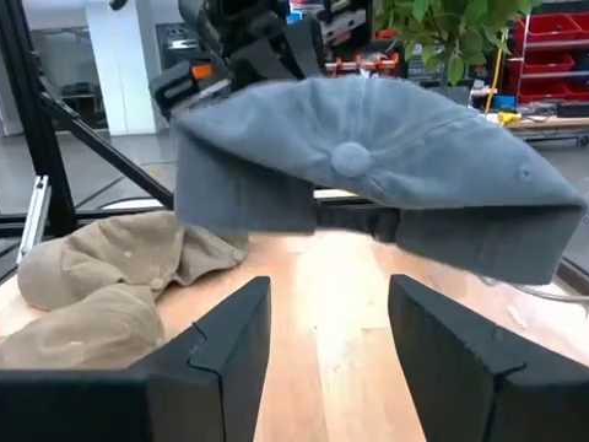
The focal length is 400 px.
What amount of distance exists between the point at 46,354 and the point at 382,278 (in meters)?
0.365

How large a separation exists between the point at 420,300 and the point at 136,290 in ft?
1.136

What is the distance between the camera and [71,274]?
0.429 meters

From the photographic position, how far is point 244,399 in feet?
0.243

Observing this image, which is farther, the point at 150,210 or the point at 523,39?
the point at 523,39

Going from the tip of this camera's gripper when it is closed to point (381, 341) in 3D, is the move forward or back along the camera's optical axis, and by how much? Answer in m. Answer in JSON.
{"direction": "forward", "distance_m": 0.274}

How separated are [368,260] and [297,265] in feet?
0.321

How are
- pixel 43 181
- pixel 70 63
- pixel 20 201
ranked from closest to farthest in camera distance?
pixel 43 181 < pixel 20 201 < pixel 70 63

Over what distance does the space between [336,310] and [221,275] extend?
6.65 inches

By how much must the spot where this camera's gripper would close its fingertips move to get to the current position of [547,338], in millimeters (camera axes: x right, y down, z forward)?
(231, 92, 265)

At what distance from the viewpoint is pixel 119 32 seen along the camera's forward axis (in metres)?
4.530

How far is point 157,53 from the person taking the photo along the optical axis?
4.631m

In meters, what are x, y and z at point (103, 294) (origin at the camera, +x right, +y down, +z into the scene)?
(-0.173, 0.066, 0.354)

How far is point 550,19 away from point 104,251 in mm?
4772

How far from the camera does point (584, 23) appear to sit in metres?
3.836

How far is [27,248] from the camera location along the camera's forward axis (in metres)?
0.599

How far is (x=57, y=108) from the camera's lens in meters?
0.612

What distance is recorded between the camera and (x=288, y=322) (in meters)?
0.420

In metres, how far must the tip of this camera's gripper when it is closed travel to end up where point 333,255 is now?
0.456

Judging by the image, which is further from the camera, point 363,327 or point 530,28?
point 530,28

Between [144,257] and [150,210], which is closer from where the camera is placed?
[144,257]

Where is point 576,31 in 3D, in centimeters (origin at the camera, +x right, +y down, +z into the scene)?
(271.8, -183.1, 382.5)

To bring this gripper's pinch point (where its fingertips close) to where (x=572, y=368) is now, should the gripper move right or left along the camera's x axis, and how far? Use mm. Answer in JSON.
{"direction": "right", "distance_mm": 33}

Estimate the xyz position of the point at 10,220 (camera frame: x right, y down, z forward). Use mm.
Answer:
(-520, -1, 710)

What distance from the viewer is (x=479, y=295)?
451 mm

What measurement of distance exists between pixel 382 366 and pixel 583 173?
12.028 ft

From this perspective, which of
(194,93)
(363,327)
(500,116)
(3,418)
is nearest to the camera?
(3,418)
